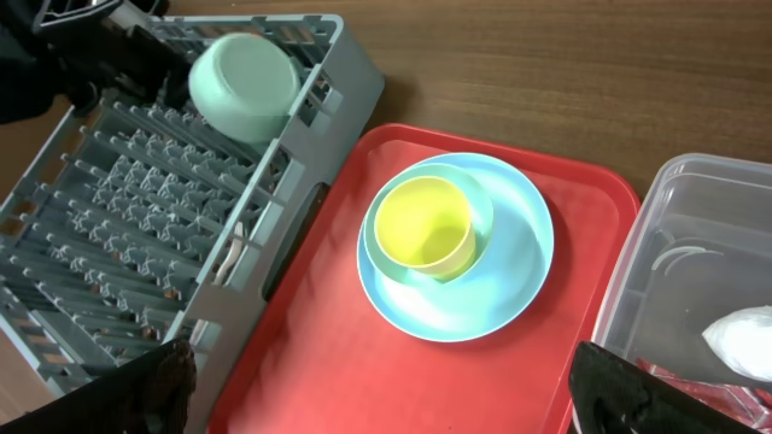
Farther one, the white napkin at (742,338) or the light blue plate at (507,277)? I think the light blue plate.
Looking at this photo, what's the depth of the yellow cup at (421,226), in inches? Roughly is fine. It's roughly 14 inches from the lens.
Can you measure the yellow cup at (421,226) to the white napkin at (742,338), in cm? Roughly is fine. 23 centimeters
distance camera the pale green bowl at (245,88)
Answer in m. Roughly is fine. The camera is 0.40 meters from the pale green bowl at (245,88).
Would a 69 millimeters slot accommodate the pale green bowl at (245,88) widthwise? no
